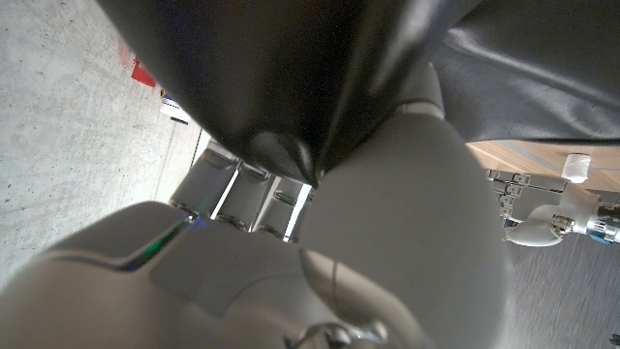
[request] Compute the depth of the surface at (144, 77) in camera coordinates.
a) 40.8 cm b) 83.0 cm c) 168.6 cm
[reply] b
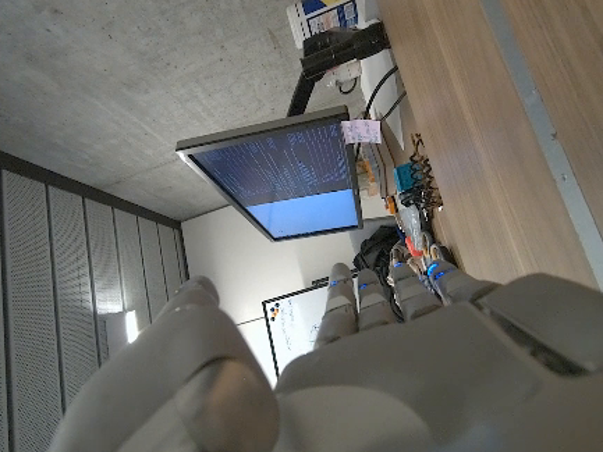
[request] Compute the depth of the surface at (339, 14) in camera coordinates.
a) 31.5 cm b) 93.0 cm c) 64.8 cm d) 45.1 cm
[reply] b
